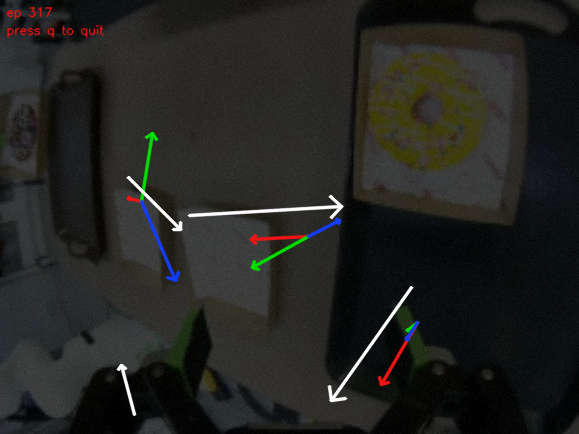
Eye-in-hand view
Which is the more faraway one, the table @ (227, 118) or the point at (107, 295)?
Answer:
The point at (107, 295).
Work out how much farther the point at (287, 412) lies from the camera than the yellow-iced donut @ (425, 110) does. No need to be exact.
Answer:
~0.40 m.
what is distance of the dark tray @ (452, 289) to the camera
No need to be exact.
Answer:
~0.27 m.
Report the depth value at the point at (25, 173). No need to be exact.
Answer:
~0.39 m.
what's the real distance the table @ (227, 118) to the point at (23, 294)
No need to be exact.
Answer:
~4.33 m.
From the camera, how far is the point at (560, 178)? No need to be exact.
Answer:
~0.20 m.
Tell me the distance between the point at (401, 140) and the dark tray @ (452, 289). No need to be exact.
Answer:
~0.14 m.
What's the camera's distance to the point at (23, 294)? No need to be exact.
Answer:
~3.05 m.
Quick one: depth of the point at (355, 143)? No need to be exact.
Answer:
~0.26 m.
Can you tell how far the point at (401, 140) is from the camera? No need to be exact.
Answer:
~0.23 m.
